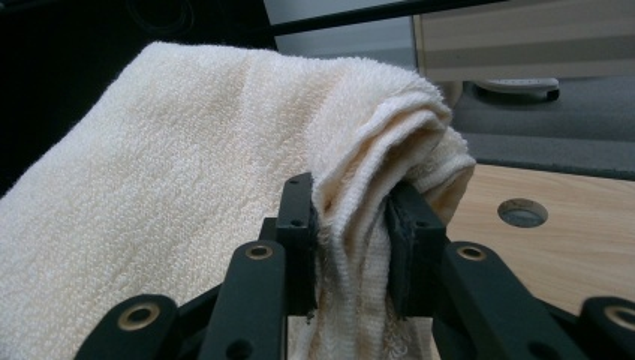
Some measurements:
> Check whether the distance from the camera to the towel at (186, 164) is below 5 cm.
No
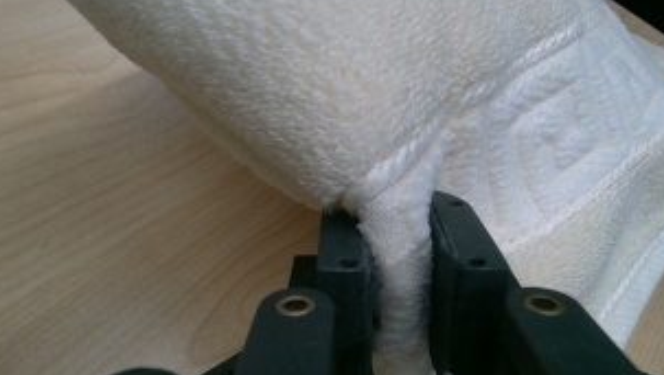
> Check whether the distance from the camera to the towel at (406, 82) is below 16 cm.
Yes
